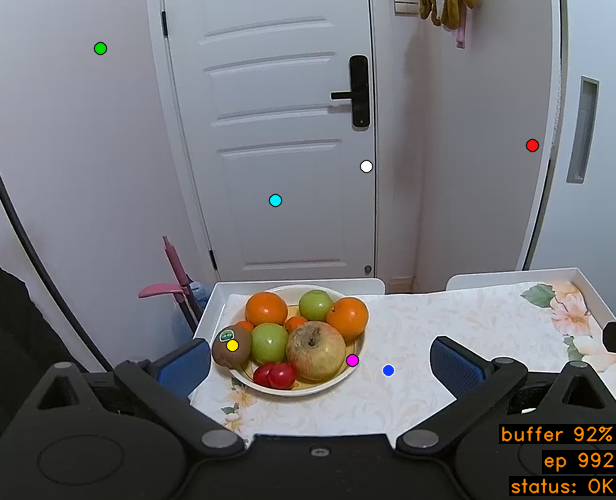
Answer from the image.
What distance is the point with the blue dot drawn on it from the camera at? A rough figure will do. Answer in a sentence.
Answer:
The point with the blue dot drawn on it sits 16 inches from the camera.
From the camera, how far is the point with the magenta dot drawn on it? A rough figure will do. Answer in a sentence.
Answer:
Along the camera's viewing axis, the point with the magenta dot drawn on it is 16 inches out.
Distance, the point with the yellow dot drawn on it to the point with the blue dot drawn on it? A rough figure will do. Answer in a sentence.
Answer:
The distance of the point with the yellow dot drawn on it from the point with the blue dot drawn on it is about 8 inches.
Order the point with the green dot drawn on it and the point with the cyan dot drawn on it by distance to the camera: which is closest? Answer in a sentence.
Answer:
Of the point with the green dot drawn on it and the point with the cyan dot drawn on it, the shallower in depth is the point with the green dot drawn on it.
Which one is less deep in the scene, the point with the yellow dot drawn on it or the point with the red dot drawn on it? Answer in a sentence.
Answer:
Between the point with the yellow dot drawn on it and the point with the red dot drawn on it, the one closer to the camera is the point with the yellow dot drawn on it.
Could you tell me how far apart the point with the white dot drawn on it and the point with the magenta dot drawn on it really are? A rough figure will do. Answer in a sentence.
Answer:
Taking depth into account, the point with the white dot drawn on it and the point with the magenta dot drawn on it are 41 inches apart.
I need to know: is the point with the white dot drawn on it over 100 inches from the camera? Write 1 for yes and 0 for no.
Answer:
0
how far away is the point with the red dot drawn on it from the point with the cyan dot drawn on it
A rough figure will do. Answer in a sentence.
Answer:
A straight line from the point with the cyan dot drawn on it to the point with the red dot drawn on it would be 42 inches long.
